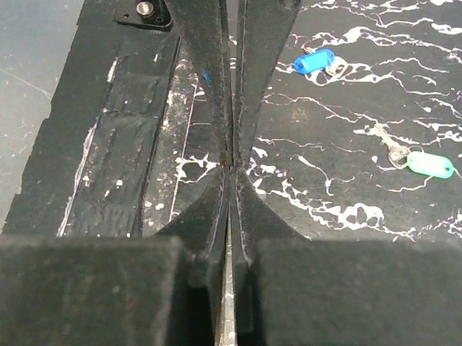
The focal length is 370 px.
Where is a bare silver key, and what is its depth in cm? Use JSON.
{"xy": [397, 151], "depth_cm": 37.7}
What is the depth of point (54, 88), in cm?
39.5
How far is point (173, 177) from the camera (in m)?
0.363
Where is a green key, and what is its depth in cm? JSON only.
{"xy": [424, 163], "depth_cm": 36.9}
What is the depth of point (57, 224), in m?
0.337
